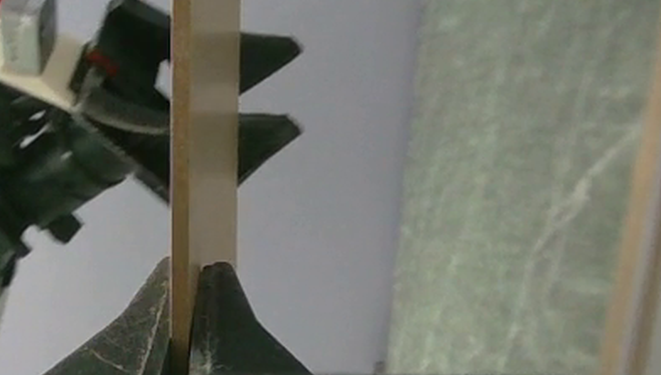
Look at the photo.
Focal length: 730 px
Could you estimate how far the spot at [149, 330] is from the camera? 9.9 cm
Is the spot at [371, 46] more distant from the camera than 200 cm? nope
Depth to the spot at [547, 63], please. 53.1 cm
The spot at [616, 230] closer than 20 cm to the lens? nope
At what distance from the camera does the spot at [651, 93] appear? 38.7 cm
